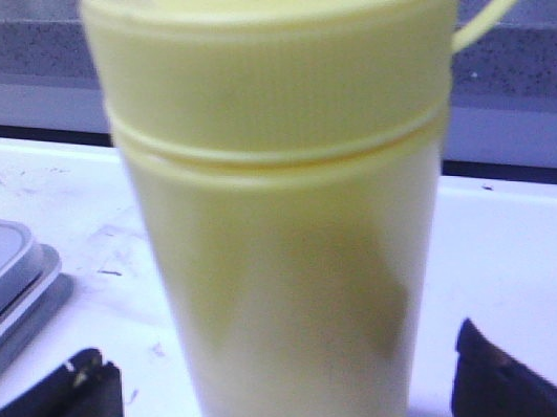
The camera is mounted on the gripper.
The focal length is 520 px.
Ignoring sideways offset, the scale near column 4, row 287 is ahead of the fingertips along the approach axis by 0.11 m.
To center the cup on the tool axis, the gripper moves 0.00 m left and 0.06 m up.
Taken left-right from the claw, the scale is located 0.12 m left.
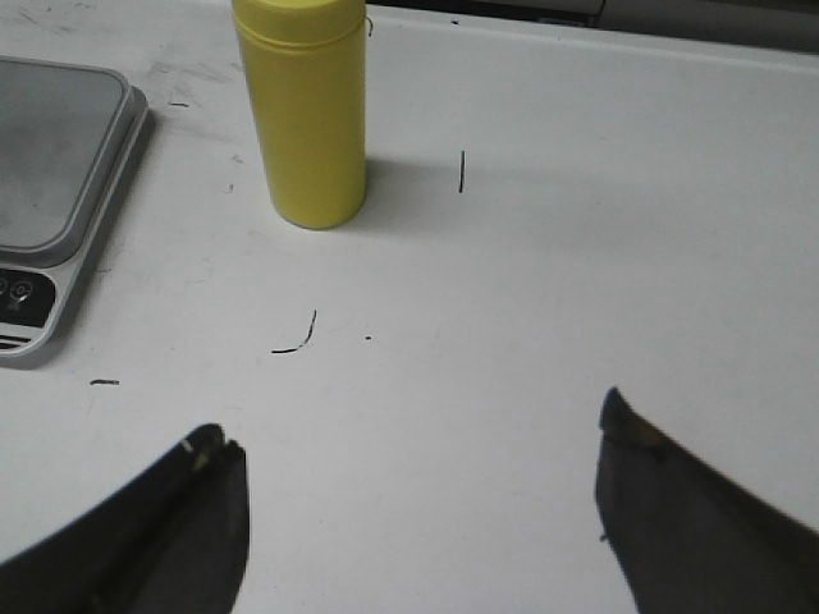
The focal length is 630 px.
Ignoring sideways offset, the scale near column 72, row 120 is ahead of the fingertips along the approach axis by 0.31 m.
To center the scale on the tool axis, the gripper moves 0.21 m left and 0.03 m up.
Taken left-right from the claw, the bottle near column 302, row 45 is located 0.05 m left.
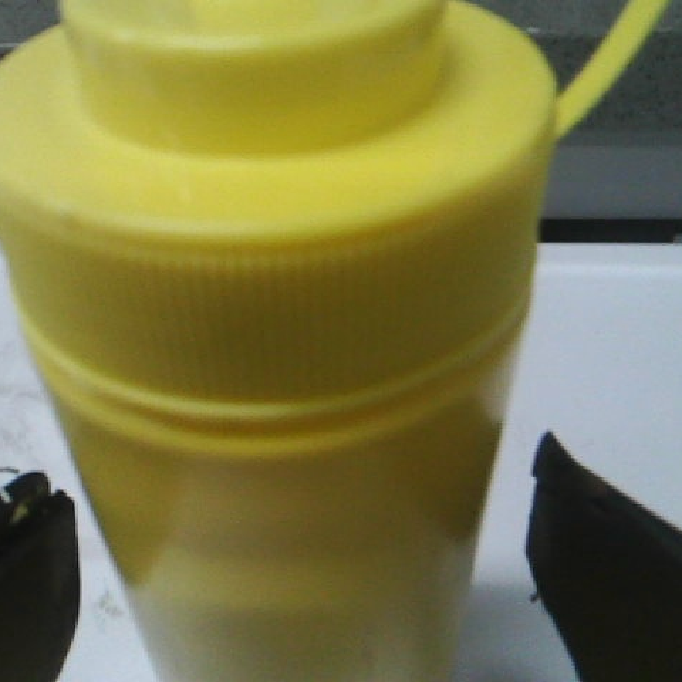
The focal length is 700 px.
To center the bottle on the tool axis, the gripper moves 0.00 m left and 0.06 m up.
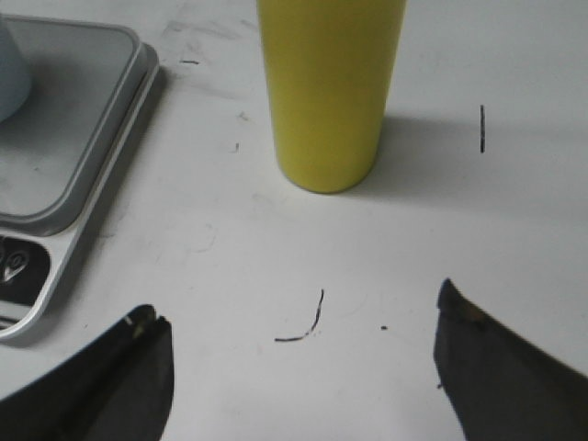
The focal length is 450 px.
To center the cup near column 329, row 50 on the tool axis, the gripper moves 0.01 m right and 0.07 m up.
